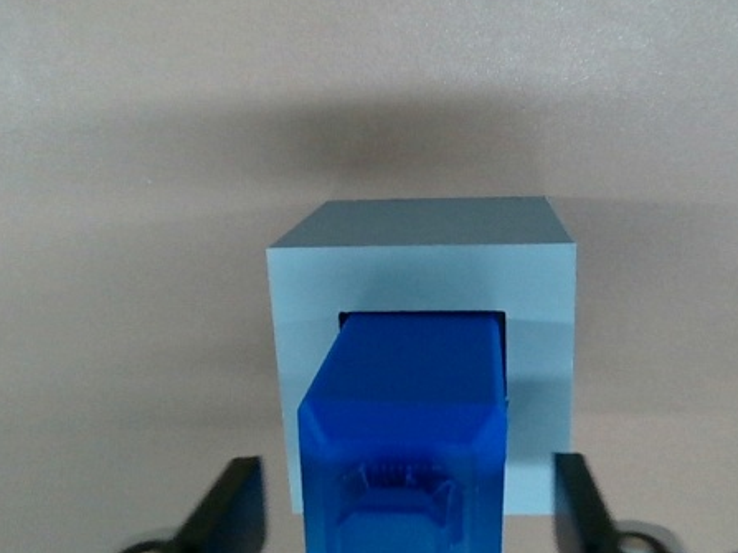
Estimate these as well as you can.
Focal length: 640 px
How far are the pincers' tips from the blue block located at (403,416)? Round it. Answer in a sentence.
Right now, the blue block located at (403,416) is 1 in from the gripper tips.
